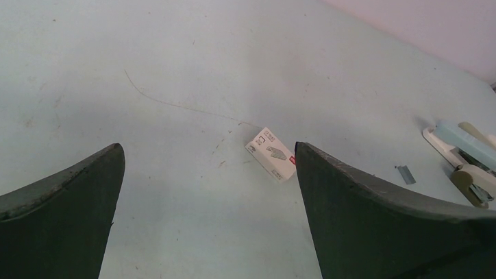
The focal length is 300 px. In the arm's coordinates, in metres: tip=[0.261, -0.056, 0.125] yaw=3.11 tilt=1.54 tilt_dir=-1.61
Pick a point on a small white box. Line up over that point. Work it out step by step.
Small white box: at (266, 148)
Where the gripper would land: (152, 221)
Offset right in the picture ≈ 0.105 m
Offset up in the picture ≈ 0.083 m
Picture right, in the arm's axes = (cos(yaw), sin(yaw)) = (cos(3.11), sin(3.11)) = (-1.000, 0.032)
Picture up, in the arm's axes = (-sin(yaw), cos(yaw)) = (-0.032, -1.000)
Move = offset right · picture right + offset up · picture up = 0.105 · (-1.000, 0.032) + 0.083 · (-0.032, -1.000) = (-0.108, -0.080) m
New position = tip + move = (0.261, -0.056) + (-0.108, -0.080) = (0.153, -0.136) m
Length of the move = √((-0.108)² + (-0.080)²) = 0.134 m
Lined up to begin with (within 0.02 m)? 0.134 ≥ 0.02, so no
